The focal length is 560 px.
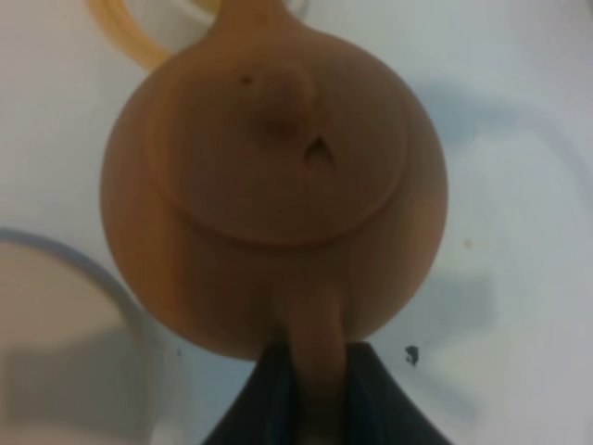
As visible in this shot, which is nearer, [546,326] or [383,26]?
[383,26]

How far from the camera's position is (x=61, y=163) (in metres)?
0.18

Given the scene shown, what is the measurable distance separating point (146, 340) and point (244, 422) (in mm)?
118

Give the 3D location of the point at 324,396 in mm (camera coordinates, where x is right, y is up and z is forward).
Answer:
(4, -30, 99)

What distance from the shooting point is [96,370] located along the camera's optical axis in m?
0.18

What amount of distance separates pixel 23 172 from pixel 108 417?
8.0cm

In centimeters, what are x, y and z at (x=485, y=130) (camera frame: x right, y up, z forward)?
(8.6, 4.3, 26.3)

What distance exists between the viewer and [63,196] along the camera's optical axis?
0.582ft

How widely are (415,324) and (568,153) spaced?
12.6 cm

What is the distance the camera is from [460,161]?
0.26m

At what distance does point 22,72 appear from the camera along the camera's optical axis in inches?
6.80

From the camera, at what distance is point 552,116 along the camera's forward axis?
0.28 m

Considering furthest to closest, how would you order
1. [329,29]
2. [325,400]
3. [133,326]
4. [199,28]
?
1. [329,29]
2. [133,326]
3. [199,28]
4. [325,400]

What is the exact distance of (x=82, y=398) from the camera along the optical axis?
0.570 ft

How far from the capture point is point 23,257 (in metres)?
0.17

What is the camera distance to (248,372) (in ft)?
0.67

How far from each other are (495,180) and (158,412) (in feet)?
0.58

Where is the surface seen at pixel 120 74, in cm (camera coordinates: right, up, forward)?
(-5.8, 4.9, 18.6)

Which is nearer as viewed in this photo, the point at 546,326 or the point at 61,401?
the point at 61,401

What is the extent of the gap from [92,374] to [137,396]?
17mm

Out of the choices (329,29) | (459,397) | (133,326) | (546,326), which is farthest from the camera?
(546,326)

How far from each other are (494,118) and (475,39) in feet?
0.12
